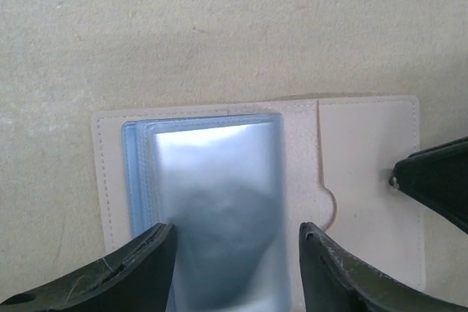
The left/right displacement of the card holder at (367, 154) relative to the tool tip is 2.6 inches to the right.
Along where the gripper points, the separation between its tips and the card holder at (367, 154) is 1.9 inches.
